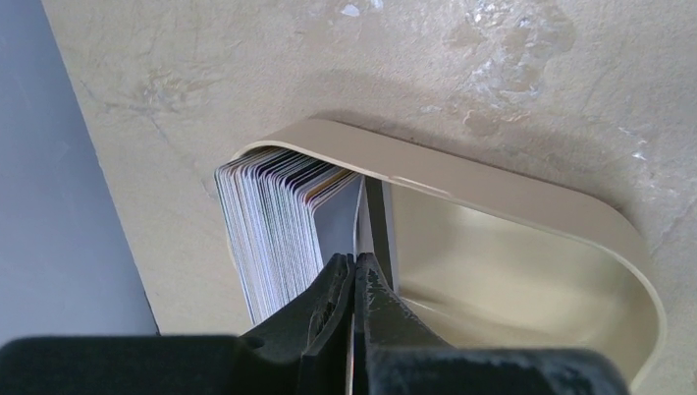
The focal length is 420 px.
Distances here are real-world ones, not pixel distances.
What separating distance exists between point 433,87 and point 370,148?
0.124 feet

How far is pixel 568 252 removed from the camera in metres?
0.181

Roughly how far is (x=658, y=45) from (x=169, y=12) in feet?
0.746

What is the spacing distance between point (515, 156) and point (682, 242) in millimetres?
73

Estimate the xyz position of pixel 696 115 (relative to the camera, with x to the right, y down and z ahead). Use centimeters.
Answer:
(12.2, -2.9, 13.7)

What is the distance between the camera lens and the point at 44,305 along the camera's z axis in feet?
1.195

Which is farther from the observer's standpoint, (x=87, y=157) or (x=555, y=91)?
(x=87, y=157)

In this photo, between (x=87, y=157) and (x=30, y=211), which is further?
(x=87, y=157)

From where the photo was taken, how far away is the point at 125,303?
0.432 metres

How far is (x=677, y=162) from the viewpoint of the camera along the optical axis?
0.480ft

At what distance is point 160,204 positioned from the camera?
0.312m

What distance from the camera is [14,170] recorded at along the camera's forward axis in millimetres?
324

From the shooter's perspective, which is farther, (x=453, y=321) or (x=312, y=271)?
(x=453, y=321)

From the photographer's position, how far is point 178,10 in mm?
226

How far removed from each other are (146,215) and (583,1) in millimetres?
310

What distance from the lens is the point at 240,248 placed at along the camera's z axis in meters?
0.193

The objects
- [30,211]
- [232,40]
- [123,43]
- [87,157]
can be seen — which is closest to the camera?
[232,40]

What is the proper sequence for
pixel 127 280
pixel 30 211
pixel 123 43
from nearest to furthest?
pixel 123 43, pixel 30 211, pixel 127 280

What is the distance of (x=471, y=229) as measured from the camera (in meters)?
0.200

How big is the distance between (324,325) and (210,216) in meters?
0.225

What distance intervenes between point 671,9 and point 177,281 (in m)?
0.352

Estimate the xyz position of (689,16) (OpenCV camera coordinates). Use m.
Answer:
(0.111, -0.059, 0.127)

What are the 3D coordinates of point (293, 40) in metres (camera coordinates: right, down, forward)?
(-0.026, -0.075, 0.202)
